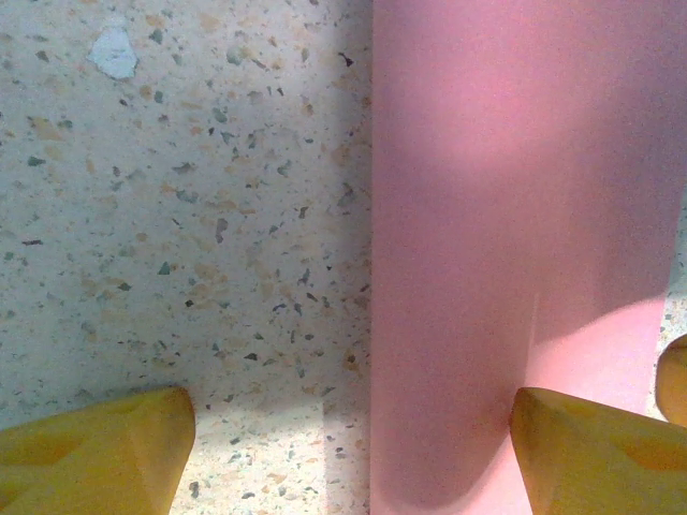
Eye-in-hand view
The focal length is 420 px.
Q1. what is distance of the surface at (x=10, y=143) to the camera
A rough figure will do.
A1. Around 7 cm

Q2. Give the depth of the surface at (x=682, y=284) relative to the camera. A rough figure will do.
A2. Around 12 cm

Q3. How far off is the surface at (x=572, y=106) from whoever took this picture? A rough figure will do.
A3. Around 9 cm

